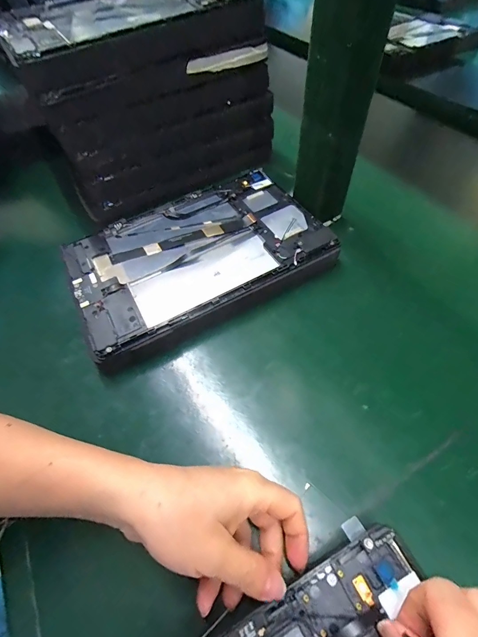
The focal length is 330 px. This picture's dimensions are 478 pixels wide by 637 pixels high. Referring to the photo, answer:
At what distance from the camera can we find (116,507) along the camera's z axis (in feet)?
0.533

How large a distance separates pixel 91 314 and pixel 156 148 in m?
0.207

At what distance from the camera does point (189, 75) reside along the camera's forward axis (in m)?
0.339

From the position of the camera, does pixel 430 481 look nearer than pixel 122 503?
No

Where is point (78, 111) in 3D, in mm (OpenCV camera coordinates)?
(-150, -194, 305)

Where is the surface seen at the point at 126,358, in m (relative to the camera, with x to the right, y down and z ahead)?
(-0.091, 0.032, 0.270)

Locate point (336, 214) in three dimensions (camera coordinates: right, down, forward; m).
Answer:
(0.105, -0.113, 0.357)

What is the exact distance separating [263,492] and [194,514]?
0.131 feet

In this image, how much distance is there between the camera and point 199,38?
12.80 inches

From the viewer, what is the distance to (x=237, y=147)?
1.382 ft

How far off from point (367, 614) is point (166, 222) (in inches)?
13.38

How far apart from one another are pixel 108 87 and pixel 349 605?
1.383 ft

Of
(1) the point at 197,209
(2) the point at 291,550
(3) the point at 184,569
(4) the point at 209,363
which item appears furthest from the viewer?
(1) the point at 197,209

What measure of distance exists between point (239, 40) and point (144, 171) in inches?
6.63

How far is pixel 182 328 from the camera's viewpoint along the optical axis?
28.2 centimetres

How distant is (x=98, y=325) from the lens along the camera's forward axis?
0.912 feet

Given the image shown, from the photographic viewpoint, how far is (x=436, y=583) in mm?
149

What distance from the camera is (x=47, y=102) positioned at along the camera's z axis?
0.285 meters

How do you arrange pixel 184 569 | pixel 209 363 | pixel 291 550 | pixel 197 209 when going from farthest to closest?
1. pixel 197 209
2. pixel 209 363
3. pixel 291 550
4. pixel 184 569

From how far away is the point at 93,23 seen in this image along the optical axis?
326 mm

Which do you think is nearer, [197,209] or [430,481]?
[430,481]

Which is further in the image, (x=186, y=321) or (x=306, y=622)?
(x=186, y=321)

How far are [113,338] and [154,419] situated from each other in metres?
0.072
